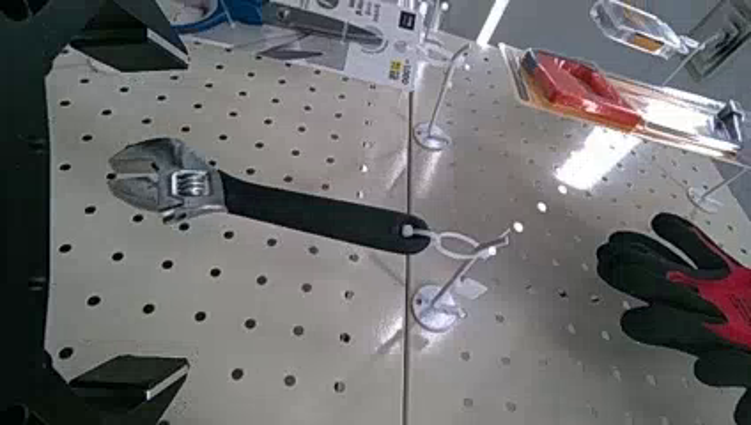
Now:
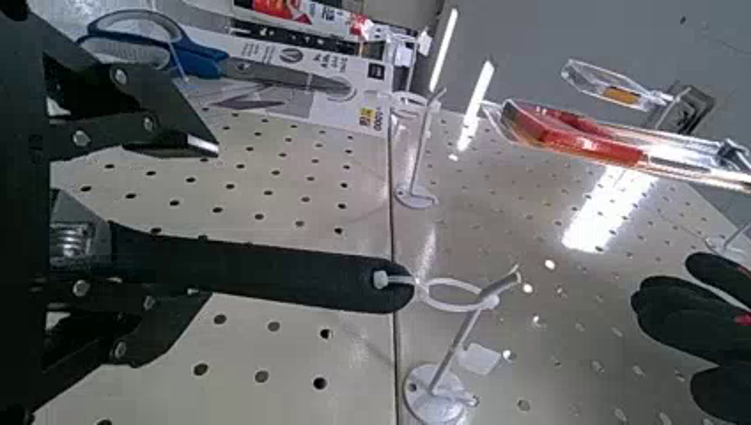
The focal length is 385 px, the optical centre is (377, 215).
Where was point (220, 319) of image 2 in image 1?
[272, 242]
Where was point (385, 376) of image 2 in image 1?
[398, 292]
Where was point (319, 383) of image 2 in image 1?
[348, 295]
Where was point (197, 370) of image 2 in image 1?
[259, 281]
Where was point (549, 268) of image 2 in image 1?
[541, 210]
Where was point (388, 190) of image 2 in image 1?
[408, 130]
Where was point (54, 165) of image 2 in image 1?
[114, 96]
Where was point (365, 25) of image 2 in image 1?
out of view
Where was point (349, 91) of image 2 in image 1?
[381, 42]
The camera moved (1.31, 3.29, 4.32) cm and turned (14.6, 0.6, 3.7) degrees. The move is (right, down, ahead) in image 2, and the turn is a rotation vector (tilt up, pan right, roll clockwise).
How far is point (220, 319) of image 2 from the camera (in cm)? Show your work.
Same point in image 1: (272, 242)
Lens distortion: small
With the camera's turn undone = (272, 242) rotated by (-14.6, -0.6, -3.7) degrees = (267, 352)
Disparity in x = 267 - 220 = 47 px
Pixels from centre = 267 - 377 = -110 px
Depth = (focal length · move right - pixels from centre · move ahead) / disparity = (385 · 1.31 - (-110) · 4.32) / 47 = (504.35 - (-475.2)) / 47 = 979.55 / 47 = 20.8 cm
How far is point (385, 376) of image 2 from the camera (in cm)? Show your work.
Same point in image 1: (398, 292)
Lens distortion: small
With the camera's turn undone = (398, 292) rotated by (-14.6, -0.6, -3.7) degrees = (404, 400)
Disparity in y = 400 - 376 = 24 px
Pixels from centre = 400 - 215 = 185 px
Depth = (focal length · move down - pixels from centre · move ahead) / disparity = (385 · 3.29 - 185 · 4.32) / 24 = (1266.65 - 799.2) / 24 = 467.45 / 24 = 19.5 cm
